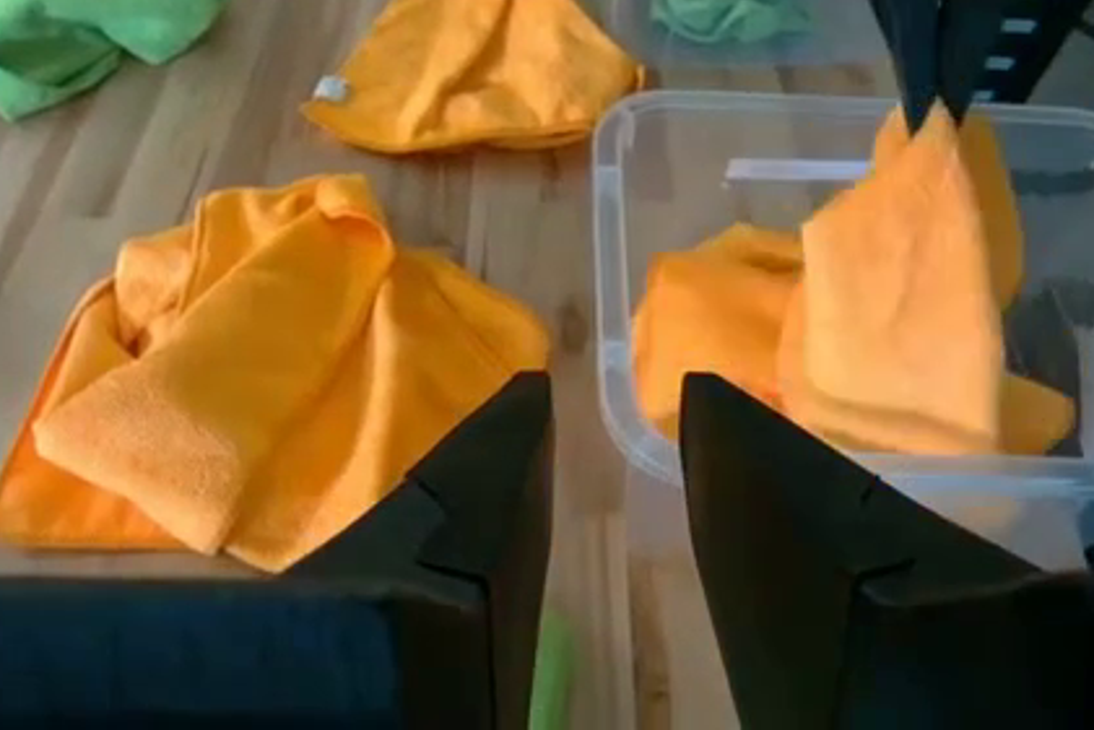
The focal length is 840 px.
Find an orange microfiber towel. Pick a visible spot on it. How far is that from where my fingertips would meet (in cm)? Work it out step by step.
Where the fingertips would meet: at (627, 417), depth ~ 11.0 cm
Orange microfiber towel: at (279, 352), depth ~ 41.9 cm
Ahead = object depth - fingertip depth = 41.9 - 11.0 = 30.9 cm
Right of the fingertips ~ -14.5 cm
Down from the fingertips ~ 2.2 cm
Distance = sqrt(ahead**2 + right**2 + down**2) = sqrt(30.9**2 + (-14.5)**2 + 2.2**2) = 34.2 cm
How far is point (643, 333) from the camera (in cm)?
41.1
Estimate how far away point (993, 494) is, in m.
0.282
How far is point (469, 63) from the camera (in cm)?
59.5
